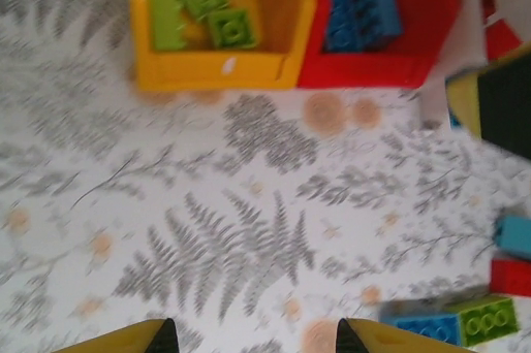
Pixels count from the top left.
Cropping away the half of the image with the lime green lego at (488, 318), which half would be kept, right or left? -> left
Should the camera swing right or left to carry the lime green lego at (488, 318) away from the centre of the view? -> left
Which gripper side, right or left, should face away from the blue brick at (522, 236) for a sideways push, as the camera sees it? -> left
